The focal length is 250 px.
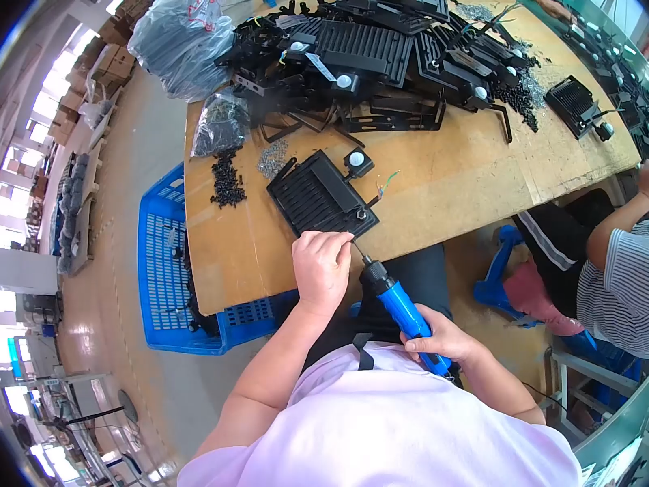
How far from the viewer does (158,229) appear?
863 millimetres

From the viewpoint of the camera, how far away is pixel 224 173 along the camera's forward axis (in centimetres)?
52.7

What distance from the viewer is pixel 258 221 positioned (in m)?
0.479

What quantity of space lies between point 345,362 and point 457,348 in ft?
0.595

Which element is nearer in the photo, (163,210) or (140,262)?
(140,262)

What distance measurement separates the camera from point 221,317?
0.545 metres

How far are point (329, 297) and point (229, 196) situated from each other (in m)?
0.325

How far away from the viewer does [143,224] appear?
0.798 metres

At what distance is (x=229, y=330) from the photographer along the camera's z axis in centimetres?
56.6

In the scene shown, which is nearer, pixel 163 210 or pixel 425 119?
pixel 425 119

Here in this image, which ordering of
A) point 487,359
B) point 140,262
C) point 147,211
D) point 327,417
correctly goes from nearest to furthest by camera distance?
1. point 327,417
2. point 487,359
3. point 140,262
4. point 147,211

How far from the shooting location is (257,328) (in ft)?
2.347

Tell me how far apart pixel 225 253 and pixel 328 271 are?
265 millimetres

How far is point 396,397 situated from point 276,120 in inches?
21.26

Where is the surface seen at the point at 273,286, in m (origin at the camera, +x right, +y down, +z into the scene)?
(-0.096, 0.079, 0.457)

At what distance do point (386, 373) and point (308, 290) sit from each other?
16.2 centimetres

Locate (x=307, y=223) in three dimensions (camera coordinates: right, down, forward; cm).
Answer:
(-3.0, -3.4, 42.9)

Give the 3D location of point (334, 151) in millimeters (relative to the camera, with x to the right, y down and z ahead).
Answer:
(17, -177, 459)

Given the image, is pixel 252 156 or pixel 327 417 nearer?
pixel 327 417

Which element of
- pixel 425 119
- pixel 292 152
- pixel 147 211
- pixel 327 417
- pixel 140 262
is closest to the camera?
pixel 327 417

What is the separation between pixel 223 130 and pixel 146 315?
0.663m

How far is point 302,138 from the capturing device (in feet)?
1.596

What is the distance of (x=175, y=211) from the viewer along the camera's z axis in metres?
0.953
